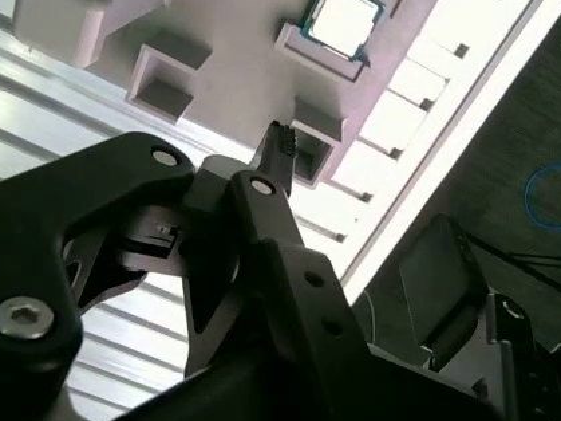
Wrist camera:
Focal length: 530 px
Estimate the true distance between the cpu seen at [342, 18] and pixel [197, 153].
5.6 inches.
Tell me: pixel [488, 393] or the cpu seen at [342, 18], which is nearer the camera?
Pixel [488, 393].
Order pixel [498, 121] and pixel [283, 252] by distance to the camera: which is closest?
Pixel [283, 252].
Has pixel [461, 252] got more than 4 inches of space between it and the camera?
Yes.
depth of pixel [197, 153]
15.2 inches.
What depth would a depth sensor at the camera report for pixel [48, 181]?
3.6 inches.
